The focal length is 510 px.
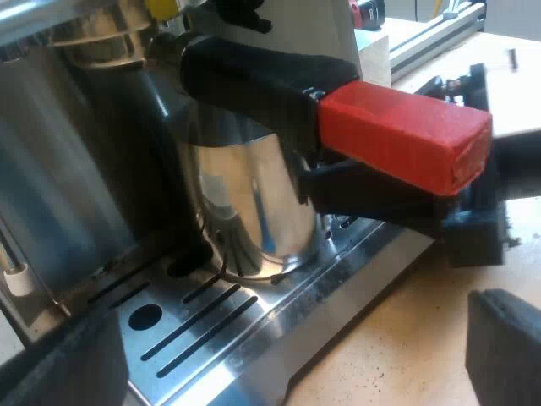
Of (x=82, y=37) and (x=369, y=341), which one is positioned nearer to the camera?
(x=82, y=37)

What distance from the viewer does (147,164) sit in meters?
0.316

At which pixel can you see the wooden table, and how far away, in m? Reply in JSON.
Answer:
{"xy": [396, 338], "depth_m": 0.316}

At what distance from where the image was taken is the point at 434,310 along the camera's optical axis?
0.328m

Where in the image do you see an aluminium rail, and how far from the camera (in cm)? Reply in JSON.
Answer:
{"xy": [431, 38], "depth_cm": 61.9}

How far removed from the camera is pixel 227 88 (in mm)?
184

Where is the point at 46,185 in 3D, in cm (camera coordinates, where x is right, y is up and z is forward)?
(-12.5, 1.6, 27.9)

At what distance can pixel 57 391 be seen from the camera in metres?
0.090

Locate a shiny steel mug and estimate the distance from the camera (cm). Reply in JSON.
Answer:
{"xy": [245, 203], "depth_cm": 26.8}

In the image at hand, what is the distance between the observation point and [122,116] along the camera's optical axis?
29.3cm

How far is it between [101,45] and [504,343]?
0.174 metres

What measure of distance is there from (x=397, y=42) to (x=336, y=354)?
43.4cm

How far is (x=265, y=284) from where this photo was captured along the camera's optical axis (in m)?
0.291

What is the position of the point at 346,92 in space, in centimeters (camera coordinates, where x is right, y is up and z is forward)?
(2.1, 3.7, 15.3)

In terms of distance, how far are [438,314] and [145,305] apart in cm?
18.0

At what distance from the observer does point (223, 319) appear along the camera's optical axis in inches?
10.89

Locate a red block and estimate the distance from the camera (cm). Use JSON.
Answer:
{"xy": [407, 135], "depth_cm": 13.1}

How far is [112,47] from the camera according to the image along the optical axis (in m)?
0.201

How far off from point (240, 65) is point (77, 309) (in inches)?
7.49

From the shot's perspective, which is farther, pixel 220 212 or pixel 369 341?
pixel 369 341

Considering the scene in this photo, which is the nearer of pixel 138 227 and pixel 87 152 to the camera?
pixel 87 152
